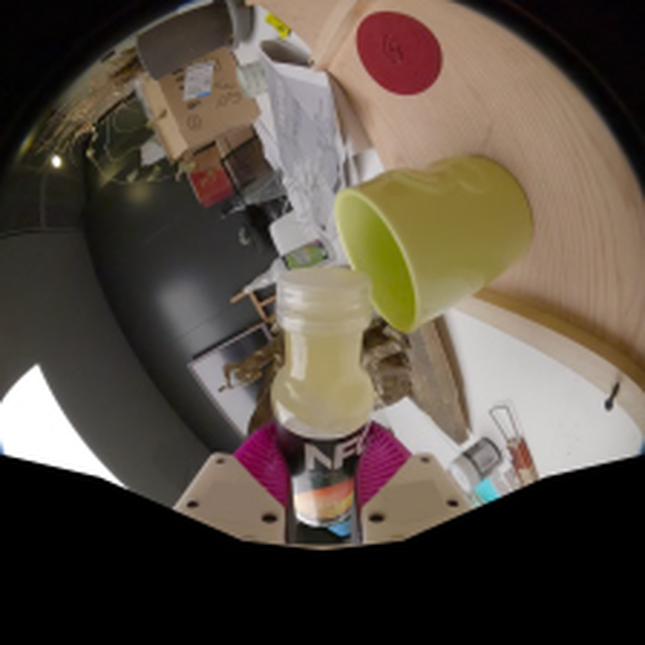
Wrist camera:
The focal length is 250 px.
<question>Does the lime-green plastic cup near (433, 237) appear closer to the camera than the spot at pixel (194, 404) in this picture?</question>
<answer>yes</answer>
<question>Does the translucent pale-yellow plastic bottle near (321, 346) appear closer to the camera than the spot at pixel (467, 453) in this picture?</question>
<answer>yes</answer>
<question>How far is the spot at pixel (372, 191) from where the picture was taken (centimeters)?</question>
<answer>9.1 cm</answer>
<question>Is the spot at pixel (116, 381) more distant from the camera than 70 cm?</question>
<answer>yes</answer>
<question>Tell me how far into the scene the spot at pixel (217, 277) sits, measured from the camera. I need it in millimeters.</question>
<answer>2149 mm</answer>
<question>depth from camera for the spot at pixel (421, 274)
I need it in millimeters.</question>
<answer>88 mm</answer>
